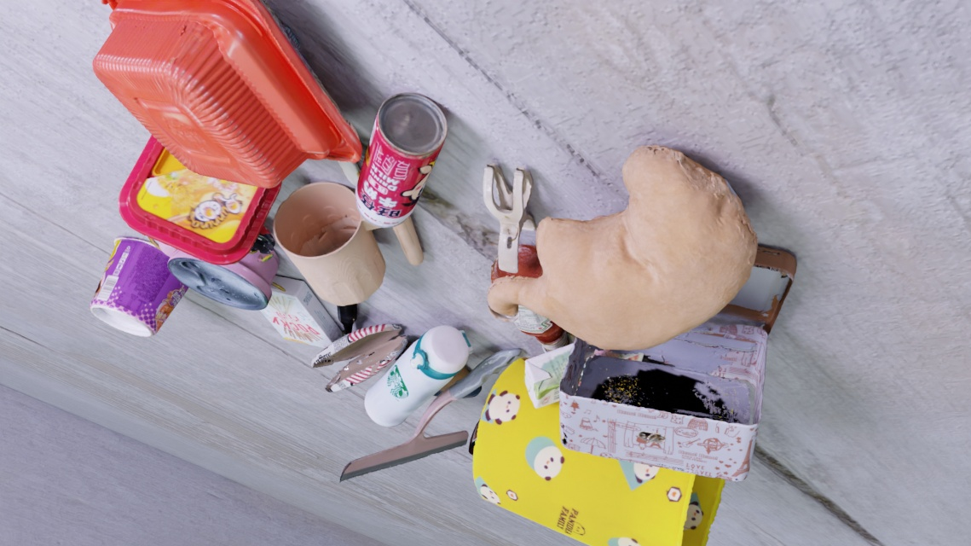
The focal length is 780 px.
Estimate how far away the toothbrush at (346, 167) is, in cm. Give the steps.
Edge pixels: (288, 26), (355, 187)
Real span across the line of sight ≈ 14.3 cm
Span in pixels = √((355 - 288)² + (187 - 26)²) = 174 px
Depth = focal length × real span / span in pixels = 780 × 14.3 / 174 = 64.1 cm
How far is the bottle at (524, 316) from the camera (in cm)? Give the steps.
Edge pixels: (519, 245), (560, 347)
Real span across the line of sight ≈ 11.3 cm
Span in pixels = √((560 - 519)² + (347 - 245)²) = 110 px
Depth = focal length × real span / span in pixels = 780 × 11.3 / 110 = 80.1 cm
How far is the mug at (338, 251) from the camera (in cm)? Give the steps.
Edge pixels: (302, 186), (377, 291)
Real span across the line of sight ≈ 12.6 cm
Span in pixels = √((377 - 302)² + (291 - 186)²) = 129 px
Depth = focal length × real span / span in pixels = 780 × 12.6 / 129 = 76.2 cm
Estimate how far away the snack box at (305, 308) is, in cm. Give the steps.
Edge pixels: (275, 276), (329, 344)
Real span across the line of sight ≈ 11.6 cm
Span in pixels = √((329 - 275)² + (344 - 276)²) = 87 px
Depth = focal length × real span / span in pixels = 780 × 11.6 / 87 = 104.0 cm
